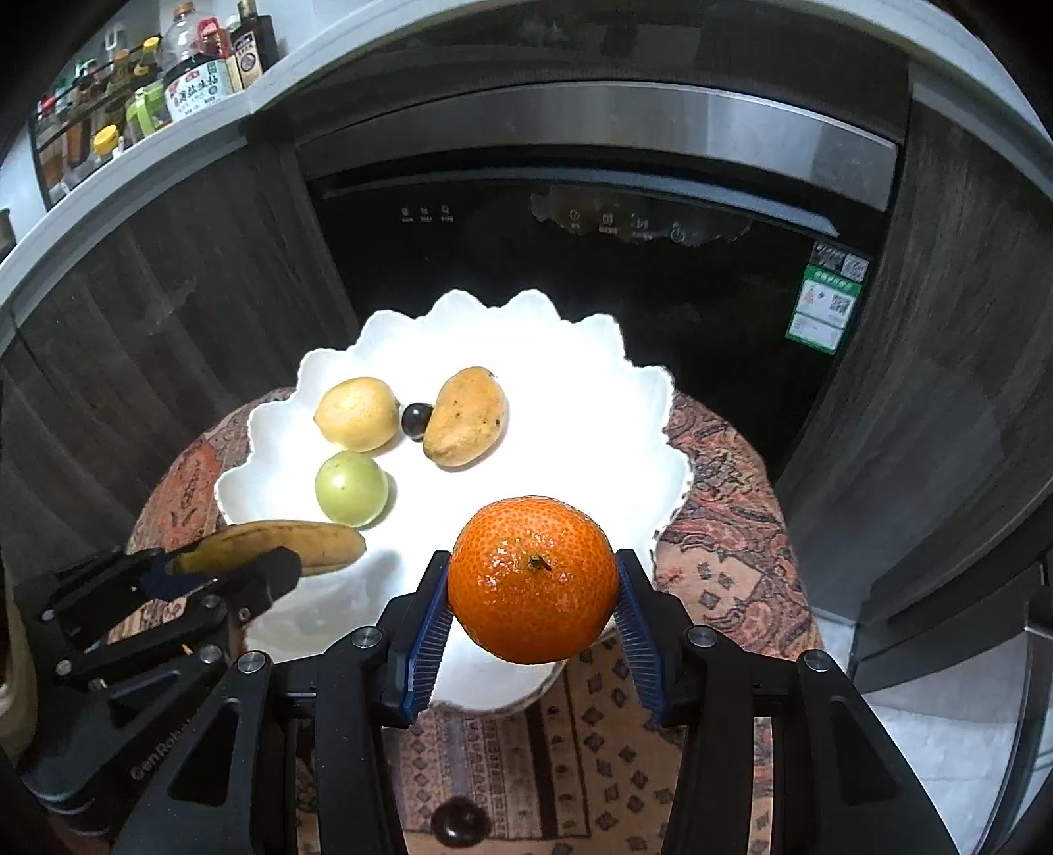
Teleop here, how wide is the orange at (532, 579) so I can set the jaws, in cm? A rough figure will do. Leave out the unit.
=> 4
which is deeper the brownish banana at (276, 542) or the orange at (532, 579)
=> brownish banana
